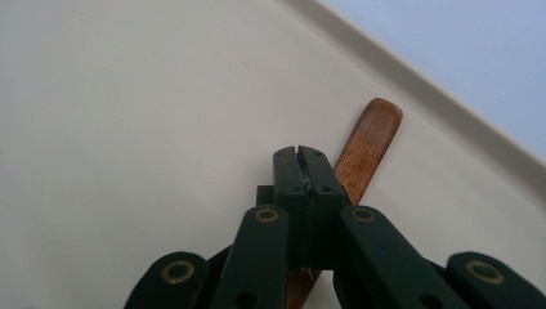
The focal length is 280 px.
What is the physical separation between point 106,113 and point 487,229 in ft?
0.564

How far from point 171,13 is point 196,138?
83 mm

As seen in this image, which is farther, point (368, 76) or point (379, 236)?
point (368, 76)

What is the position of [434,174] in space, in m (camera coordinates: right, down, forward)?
(0.067, 0.008, 0.116)

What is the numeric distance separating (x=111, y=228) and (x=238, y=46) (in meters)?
0.104

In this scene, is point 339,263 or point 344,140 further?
point 344,140

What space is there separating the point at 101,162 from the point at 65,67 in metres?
0.064

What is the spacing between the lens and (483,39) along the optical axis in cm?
14.8

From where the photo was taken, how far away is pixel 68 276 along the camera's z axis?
106mm

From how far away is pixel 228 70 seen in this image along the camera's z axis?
0.141 meters

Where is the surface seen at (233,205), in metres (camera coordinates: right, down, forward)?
(-0.016, 0.021, 0.114)

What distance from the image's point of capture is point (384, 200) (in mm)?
112

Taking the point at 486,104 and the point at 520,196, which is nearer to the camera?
the point at 520,196

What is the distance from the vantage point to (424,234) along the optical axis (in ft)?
0.350

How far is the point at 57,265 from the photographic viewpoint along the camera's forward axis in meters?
0.107

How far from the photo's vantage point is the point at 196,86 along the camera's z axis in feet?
0.453

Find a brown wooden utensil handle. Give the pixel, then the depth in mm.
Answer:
(363, 148), 117 mm

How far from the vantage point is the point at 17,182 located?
4.81 inches
